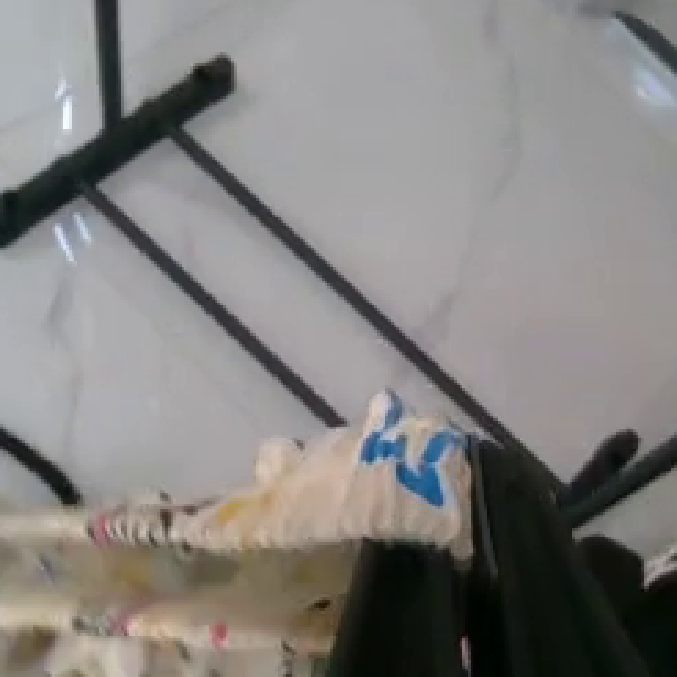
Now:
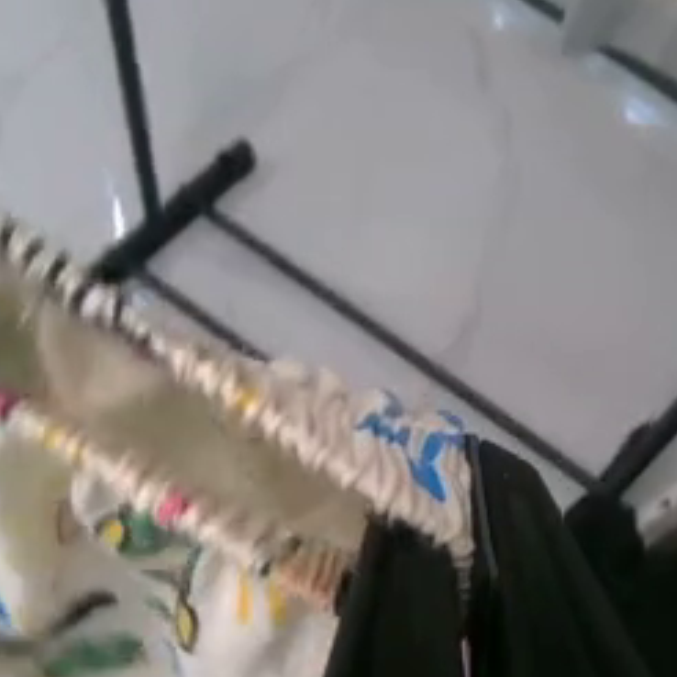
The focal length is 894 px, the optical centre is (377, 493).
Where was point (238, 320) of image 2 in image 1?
[197, 262]
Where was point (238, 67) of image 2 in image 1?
out of view
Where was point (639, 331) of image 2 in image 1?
[626, 331]
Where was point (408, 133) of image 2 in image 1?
[406, 78]
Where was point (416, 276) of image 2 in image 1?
[399, 240]
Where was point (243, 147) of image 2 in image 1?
[223, 65]
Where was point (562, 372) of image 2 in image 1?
[542, 366]
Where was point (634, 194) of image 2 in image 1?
[636, 181]
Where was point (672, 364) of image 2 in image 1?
[656, 371]
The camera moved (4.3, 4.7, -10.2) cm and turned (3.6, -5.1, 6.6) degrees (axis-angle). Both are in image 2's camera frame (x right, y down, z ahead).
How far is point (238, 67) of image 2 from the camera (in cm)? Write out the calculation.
In image 1: out of view, so can't triangulate
Estimated depth ~ 141.3 cm
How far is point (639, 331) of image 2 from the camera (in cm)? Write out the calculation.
In image 1: (626, 331)
Lens distortion: small
Without the rotation = (626, 331) rotated by (-3.6, 5.1, -6.6) degrees = (693, 352)
Parallax in x = 693 - 639 = 54 px
Pixels from centre = 693 - 377 = 316 px
Depth = (focal length * move right - pixels from centre * move ahead) / parallax = (894 * 4.3 - 316 * (-10.2)) / 54 = (3844.2 - (-3223.2)) / 54 = 7067.4 / 54 = 130.9 cm
